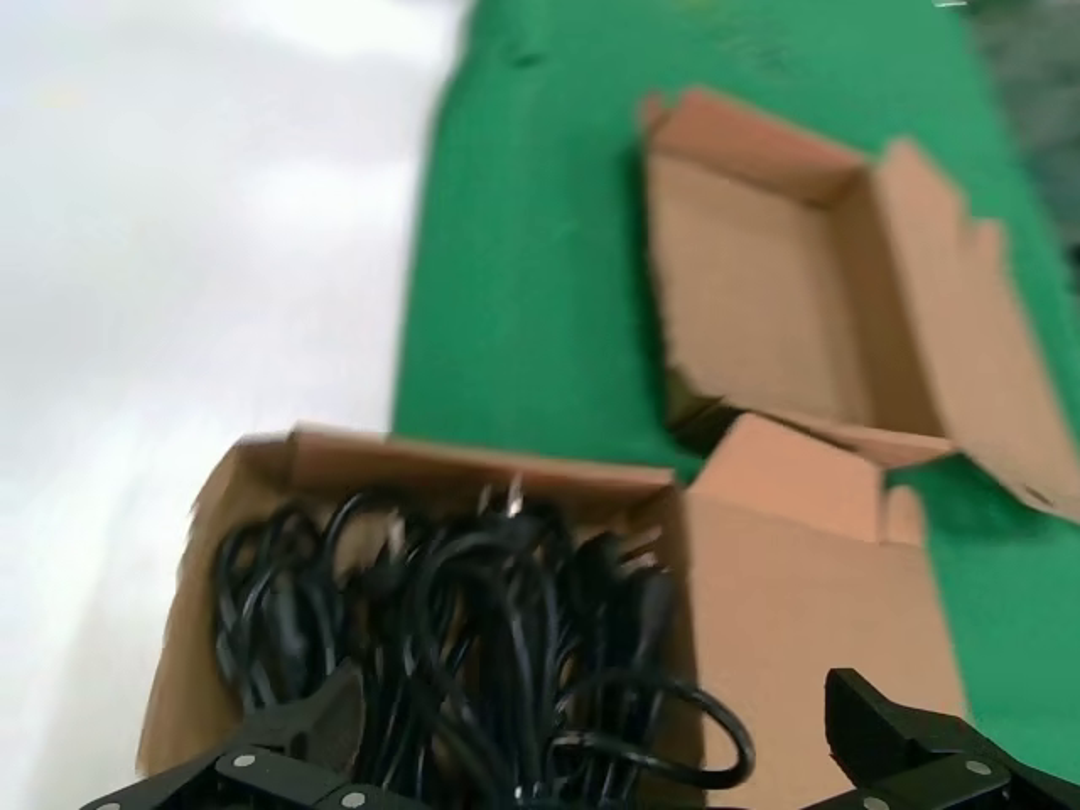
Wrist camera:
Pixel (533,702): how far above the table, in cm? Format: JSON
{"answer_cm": 7.1}
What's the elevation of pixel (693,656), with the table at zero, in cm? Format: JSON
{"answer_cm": 5.2}
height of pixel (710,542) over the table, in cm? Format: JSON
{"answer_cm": 5.0}
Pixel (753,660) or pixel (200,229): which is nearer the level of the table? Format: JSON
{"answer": "pixel (200,229)"}
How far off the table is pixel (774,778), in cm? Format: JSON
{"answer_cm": 4.3}
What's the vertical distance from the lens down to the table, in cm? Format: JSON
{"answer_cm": 31.9}
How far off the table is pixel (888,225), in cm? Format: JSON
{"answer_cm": 4.8}
